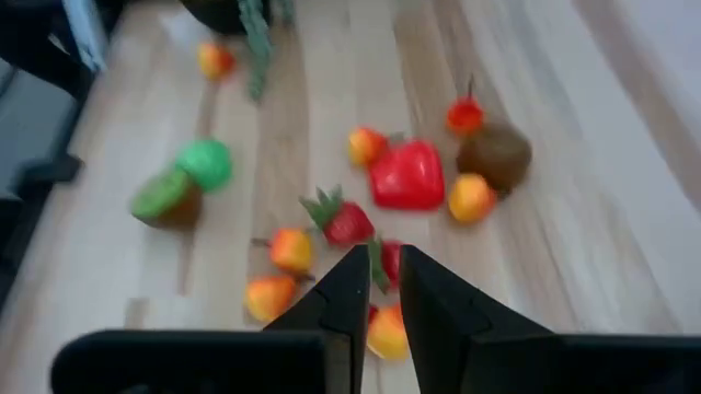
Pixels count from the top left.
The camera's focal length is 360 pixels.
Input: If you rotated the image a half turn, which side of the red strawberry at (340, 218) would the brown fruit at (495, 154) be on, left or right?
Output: left
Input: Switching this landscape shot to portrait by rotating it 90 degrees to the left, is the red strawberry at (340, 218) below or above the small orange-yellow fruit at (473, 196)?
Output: below
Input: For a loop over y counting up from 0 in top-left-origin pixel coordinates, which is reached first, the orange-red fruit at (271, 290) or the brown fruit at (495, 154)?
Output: the brown fruit
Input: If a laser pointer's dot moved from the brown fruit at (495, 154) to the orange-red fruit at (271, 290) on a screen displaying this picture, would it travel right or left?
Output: left
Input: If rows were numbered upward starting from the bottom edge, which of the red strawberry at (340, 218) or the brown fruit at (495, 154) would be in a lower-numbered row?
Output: the red strawberry
